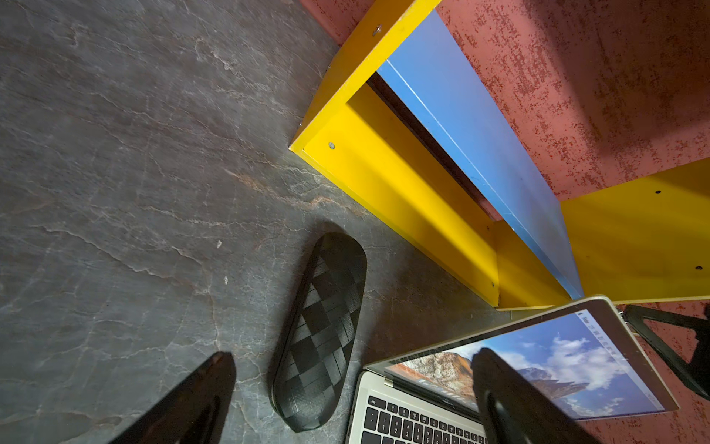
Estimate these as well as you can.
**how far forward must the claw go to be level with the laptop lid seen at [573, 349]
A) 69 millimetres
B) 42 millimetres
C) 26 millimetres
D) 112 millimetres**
A

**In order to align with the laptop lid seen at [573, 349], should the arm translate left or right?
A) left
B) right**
B

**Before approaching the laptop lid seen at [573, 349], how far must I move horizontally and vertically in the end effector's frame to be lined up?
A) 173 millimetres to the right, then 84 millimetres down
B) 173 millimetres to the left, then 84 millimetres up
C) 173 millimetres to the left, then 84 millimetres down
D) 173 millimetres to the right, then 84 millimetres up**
A

